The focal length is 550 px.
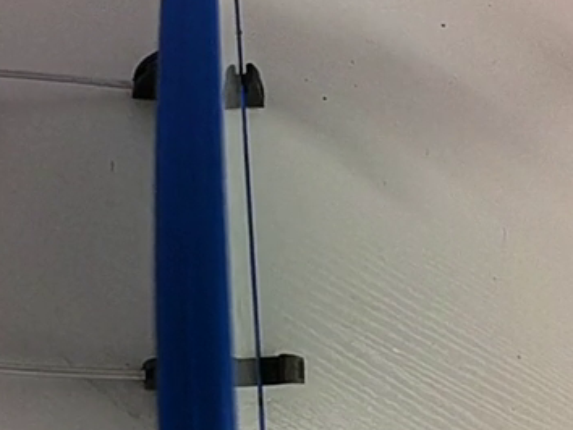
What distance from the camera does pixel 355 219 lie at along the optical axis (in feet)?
1.017

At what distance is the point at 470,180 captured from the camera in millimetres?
353

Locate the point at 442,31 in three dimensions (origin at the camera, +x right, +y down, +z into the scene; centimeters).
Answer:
(12.3, -14.5, 40.7)

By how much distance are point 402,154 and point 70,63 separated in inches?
8.13

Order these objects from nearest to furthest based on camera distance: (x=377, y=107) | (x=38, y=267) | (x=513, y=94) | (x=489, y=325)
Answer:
1. (x=38, y=267)
2. (x=489, y=325)
3. (x=377, y=107)
4. (x=513, y=94)

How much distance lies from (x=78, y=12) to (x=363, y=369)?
26.6 centimetres

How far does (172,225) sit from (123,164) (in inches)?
9.69

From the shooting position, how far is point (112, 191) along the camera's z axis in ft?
0.884

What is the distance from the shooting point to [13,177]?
0.836 ft

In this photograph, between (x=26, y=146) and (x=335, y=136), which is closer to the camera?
(x=26, y=146)

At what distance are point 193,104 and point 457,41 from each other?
408 mm

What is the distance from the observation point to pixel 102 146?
277mm

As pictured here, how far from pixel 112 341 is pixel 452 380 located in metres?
0.185

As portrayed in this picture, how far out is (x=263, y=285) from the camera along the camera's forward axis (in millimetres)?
276

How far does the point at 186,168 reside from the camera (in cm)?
4.6

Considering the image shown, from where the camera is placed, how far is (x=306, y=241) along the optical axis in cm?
29.3

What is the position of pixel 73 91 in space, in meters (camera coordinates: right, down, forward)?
(-0.116, -0.070, 0.284)

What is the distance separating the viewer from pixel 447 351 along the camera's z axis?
297 millimetres

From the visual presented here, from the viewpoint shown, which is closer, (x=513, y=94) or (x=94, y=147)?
(x=94, y=147)

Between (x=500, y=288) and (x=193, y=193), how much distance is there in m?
0.319

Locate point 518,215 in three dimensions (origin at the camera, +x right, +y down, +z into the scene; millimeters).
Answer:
(160, -1, 357)

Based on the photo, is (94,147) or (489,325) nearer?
(94,147)

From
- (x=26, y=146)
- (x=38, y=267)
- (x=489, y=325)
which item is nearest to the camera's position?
(x=38, y=267)
